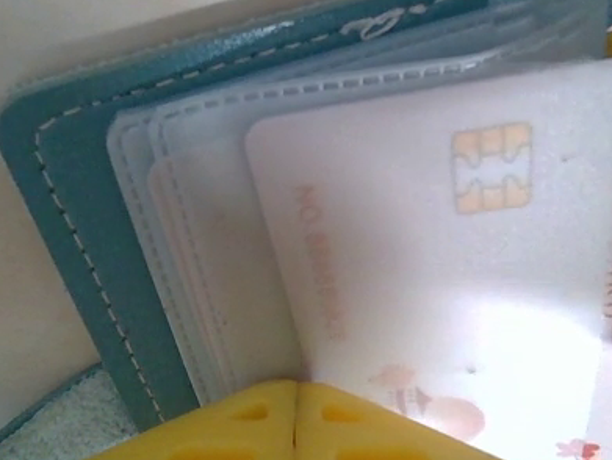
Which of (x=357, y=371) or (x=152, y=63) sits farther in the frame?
(x=357, y=371)

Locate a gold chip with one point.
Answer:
(490, 168)

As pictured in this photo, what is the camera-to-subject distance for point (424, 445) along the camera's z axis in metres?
0.074

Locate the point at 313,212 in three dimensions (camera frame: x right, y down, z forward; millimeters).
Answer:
(1, -2, 74)

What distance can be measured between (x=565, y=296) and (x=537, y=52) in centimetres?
3.2

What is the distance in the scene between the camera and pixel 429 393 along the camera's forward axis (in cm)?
9.4

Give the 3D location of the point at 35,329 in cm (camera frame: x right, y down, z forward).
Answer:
(-3.5, 1.3, 8.0)

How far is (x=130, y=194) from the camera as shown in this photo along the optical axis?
68 millimetres

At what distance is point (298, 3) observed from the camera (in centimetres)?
6.8

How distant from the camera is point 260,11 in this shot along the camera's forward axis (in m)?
0.068

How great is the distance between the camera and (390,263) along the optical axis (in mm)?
80

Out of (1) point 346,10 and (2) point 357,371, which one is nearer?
(1) point 346,10

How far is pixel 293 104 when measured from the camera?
0.067 m

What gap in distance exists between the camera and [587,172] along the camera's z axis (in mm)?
71

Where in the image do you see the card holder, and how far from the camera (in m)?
(74, 183), 0.066 m

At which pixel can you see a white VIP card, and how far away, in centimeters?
[504,230], 7.7 centimeters
